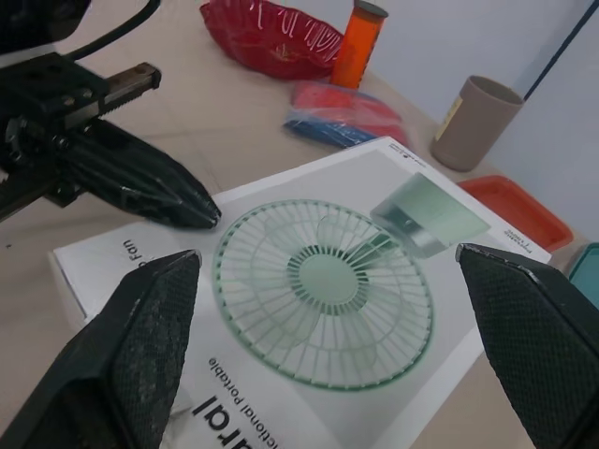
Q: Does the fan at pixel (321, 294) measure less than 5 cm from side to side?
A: no
